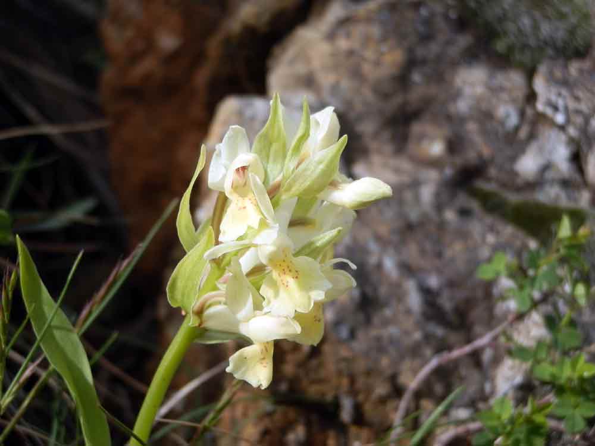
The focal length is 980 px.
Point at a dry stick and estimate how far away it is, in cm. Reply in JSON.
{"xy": [441, 362], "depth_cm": 33.0}
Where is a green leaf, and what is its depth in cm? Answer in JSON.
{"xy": [185, 210], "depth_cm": 23.8}
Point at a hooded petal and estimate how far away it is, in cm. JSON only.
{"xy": [356, 192], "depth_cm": 23.7}
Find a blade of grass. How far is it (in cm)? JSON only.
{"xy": [128, 267], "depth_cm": 27.5}
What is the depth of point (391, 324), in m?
0.344
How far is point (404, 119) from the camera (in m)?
0.407
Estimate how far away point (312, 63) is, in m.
0.427
